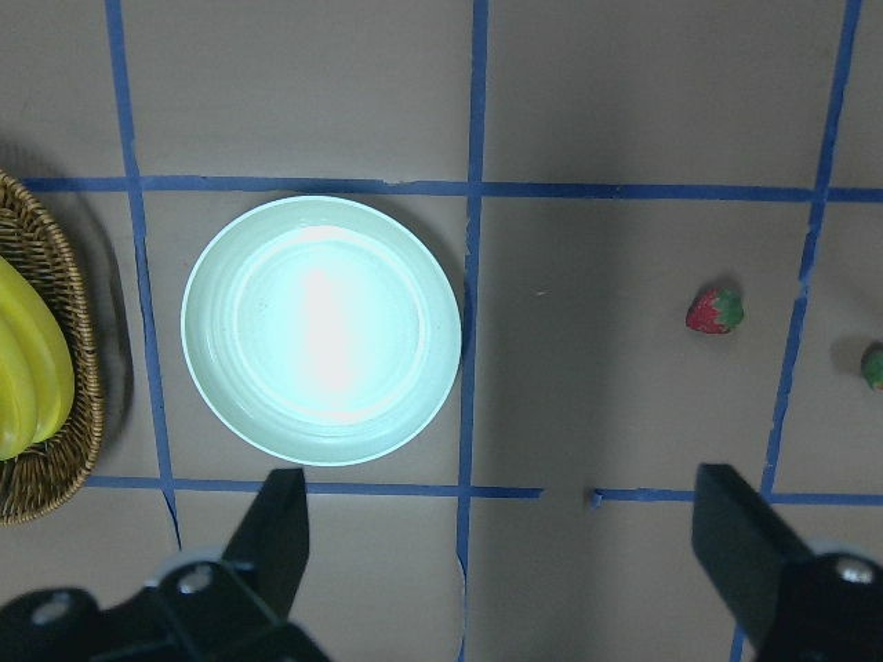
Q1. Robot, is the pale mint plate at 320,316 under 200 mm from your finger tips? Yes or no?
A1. No.

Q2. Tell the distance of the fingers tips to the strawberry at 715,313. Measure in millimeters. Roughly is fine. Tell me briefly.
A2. Distance is 330 mm.

